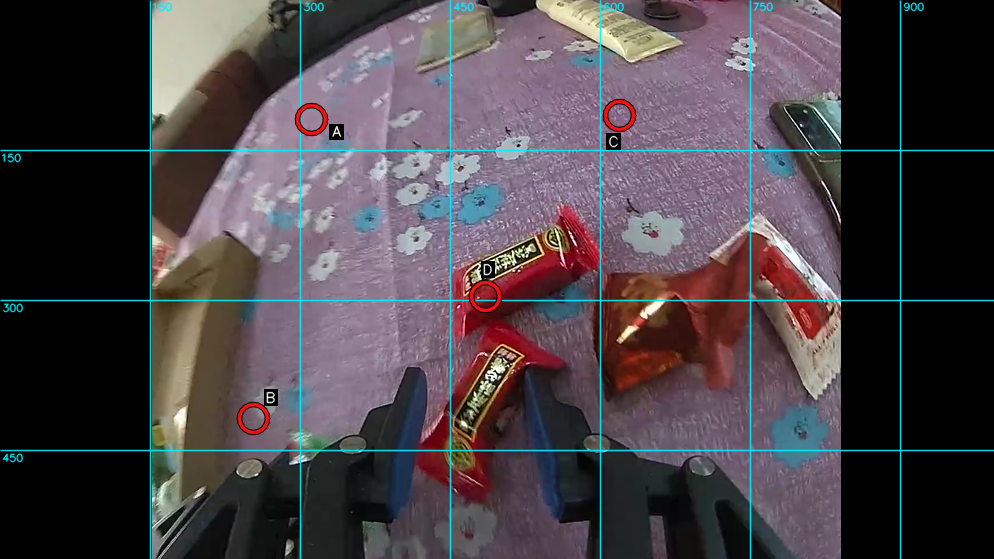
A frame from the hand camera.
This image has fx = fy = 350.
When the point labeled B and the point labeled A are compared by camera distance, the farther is the point labeled A.
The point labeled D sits 142 millimetres from the camera.
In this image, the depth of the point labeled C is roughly 180 millimetres.
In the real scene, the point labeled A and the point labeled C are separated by 360 millimetres, point to point.
